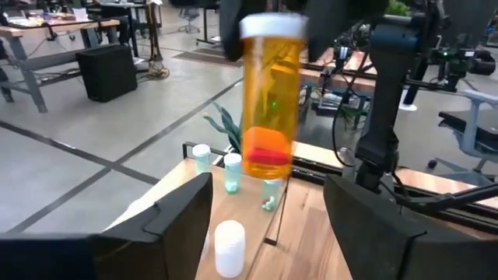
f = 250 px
The yellow medicine bottle at pixel (272,30) sits 64 mm from the gripper's fingertips.
